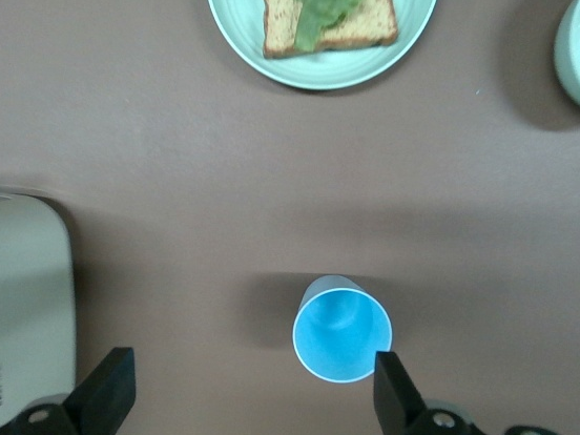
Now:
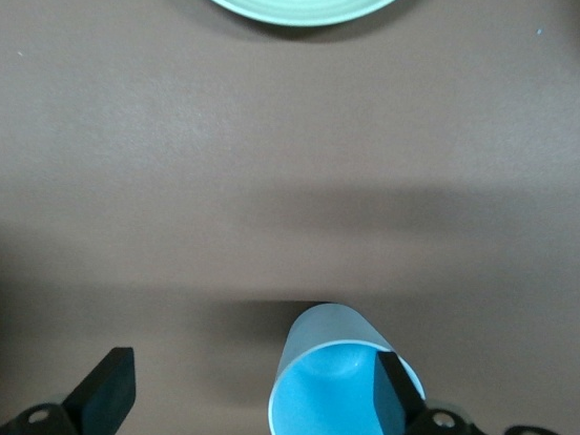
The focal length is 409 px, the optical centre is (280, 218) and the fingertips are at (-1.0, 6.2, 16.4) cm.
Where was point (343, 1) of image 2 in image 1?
[345, 70]
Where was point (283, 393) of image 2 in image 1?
[300, 326]
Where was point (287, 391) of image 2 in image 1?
[303, 326]
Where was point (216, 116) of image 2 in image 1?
[258, 144]
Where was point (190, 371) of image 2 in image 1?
[234, 322]
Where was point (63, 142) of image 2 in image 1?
[152, 159]
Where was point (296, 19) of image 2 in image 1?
[313, 84]
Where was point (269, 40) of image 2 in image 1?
[295, 95]
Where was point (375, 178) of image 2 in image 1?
[366, 190]
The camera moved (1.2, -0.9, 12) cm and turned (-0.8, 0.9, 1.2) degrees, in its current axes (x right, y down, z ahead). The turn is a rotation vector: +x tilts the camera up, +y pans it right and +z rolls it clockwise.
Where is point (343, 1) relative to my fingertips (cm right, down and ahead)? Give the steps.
Match in image 1: (345, 70)
Lens distortion: small
Corrected for the turn = (345, 70) rotated by (0.8, -0.9, -1.2) degrees = (336, 63)
Shift in y = 63 − 1 = 62 px
Pixels from centre = 63 − 218 = -155 px
Depth = (focal length × move down − pixels from centre × move ahead) / shift = (409 × (-0.9) − (-155) × 12) / 62 = (-368.1 − (-1860)) / 62 = 1491.9 / 62 = 24.1 cm
Right of the camera ≈ 3.7 cm
Down from the camera ≈ -13.0 cm
From the fingertips = (right, down, depth) − fingertips = (3.7, -13.0, 24.1) − (-1.0, 6.2, 16.4) = (4.7, -19.2, 7.7) cm
Between the fingers? no
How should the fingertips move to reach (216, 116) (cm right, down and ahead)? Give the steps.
Match in image 1: (258, 144)
Lens distortion: small
Corrected for the turn = (258, 144) rotated by (0.8, -0.9, -1.2) degrees = (250, 139)
Shift in x = 250 − 216 = 34 px
Pixels from centre = 250 − 280 = -30 px
Depth = (focal length × move right − pixels from centre × move ahead) / shift = (409 × 1.2 − (-30) × 12) / 34 = (490.8 − (-360)) / 34 = 850.8 / 34 = 25.0 cm
Right of the camera = (x − centre x) × depth / focal length = (216 − 280) × 25.0 / 409 = -3.9 cm
Down from the camera = (y − centre y) × depth / focal length = (116 − 218) × 25.0 / 409 = -6.2 cm
From the fingertips = (right, down, depth) − fingertips = (-3.9, -6.2, 25.0) − (-1.0, 6.2, 16.4) = (-2.9, -12.4, 8.6) cm
Between the fingers? no
